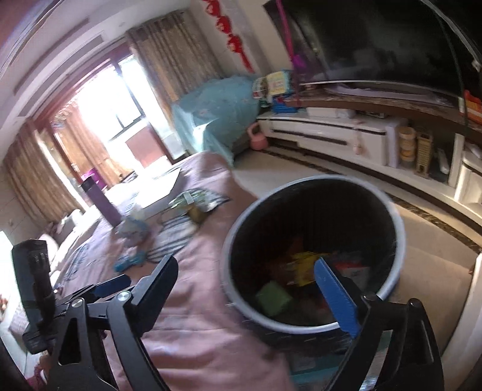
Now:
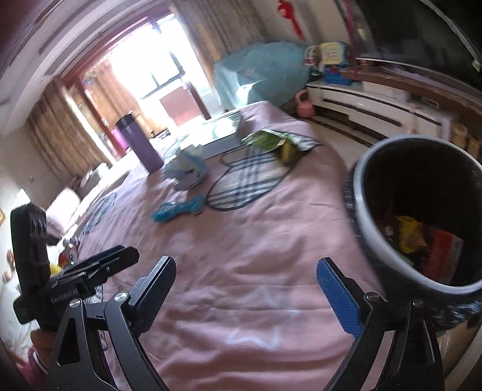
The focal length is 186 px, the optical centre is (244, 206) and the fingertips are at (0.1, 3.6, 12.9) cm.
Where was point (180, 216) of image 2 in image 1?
[131, 268]
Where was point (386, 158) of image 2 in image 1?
[267, 210]
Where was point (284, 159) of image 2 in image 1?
[195, 219]
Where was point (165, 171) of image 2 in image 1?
[118, 232]
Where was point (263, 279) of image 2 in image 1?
[172, 310]
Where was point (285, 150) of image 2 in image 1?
[193, 213]
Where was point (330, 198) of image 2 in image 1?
[215, 252]
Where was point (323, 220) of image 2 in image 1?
[205, 271]
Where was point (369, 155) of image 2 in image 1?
[248, 212]
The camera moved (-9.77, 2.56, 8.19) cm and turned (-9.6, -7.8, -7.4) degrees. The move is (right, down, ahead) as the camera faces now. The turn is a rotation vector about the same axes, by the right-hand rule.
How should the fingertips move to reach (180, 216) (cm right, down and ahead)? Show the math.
Match in image 1: (131, 268)
Lens distortion: too large to triangulate
Depth ≈ 27.6 cm
Right of the camera ≈ -9.9 cm
Down from the camera ≈ 1.6 cm
Offset = (right, down, depth) − fingertips = (-9.9, 1.6, 27.6) − (0.1, 3.6, 12.9) = (-10.0, -2.0, 14.7) cm
If I closed now, would that point be between the fingertips? no
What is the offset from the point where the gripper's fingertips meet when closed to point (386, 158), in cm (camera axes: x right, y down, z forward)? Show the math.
Match in image 1: (267, 210)
Lens distortion: too large to triangulate
Depth ≈ 17.3 cm
Right of the camera ≈ 17.4 cm
Down from the camera ≈ -6.0 cm
Offset = (right, down, depth) − fingertips = (17.4, -6.0, 17.3) − (0.1, 3.6, 12.9) = (17.3, -9.6, 4.4) cm
If I closed now, would that point be between the fingertips? no
